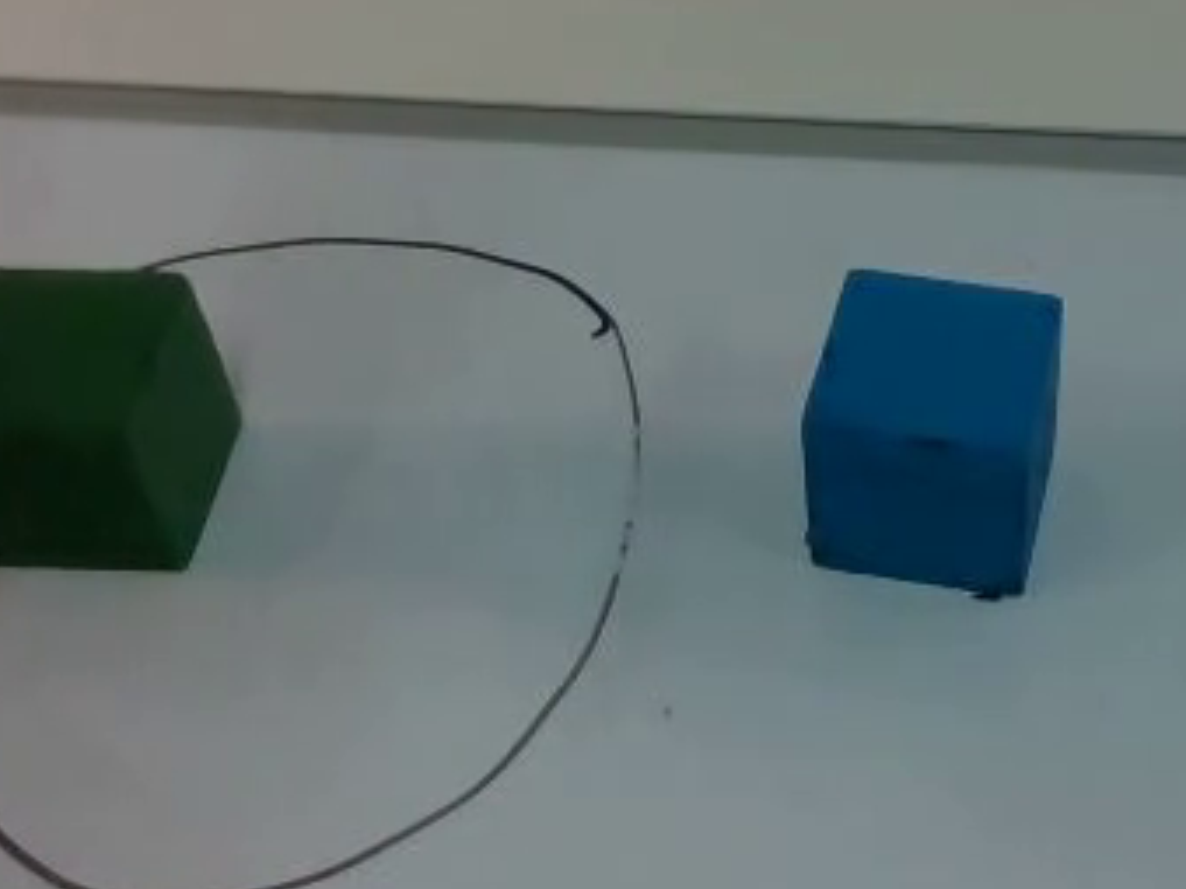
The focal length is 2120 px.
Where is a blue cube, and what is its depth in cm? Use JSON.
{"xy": [928, 432], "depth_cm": 44.5}
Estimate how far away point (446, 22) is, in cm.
63.9
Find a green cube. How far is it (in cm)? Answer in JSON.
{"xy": [75, 418], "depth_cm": 45.4}
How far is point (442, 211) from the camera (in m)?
0.577
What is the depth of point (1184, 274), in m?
0.553
